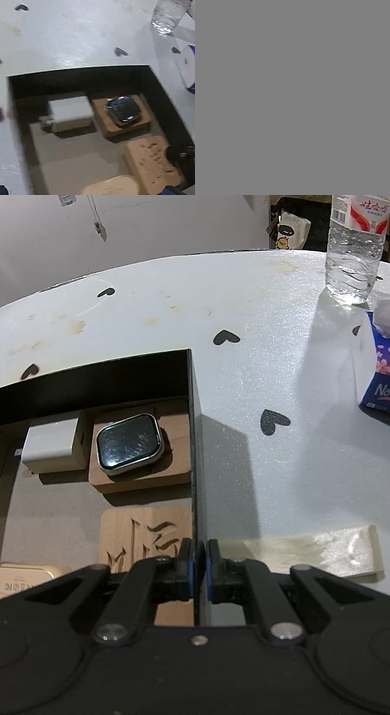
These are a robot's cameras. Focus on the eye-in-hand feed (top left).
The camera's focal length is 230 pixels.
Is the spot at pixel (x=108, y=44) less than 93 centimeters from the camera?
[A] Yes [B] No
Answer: [A] Yes
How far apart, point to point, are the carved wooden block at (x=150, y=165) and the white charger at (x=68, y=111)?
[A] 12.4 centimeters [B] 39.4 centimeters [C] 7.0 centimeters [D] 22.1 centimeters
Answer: [A] 12.4 centimeters
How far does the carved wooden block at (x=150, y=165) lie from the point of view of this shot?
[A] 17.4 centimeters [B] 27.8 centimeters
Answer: [B] 27.8 centimeters
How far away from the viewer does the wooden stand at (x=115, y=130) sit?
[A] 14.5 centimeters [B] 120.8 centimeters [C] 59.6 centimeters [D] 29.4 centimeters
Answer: [D] 29.4 centimeters
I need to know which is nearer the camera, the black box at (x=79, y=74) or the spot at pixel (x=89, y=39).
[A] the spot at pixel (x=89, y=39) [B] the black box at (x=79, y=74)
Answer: [B] the black box at (x=79, y=74)
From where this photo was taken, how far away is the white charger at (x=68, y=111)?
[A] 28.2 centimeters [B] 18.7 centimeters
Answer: [A] 28.2 centimeters
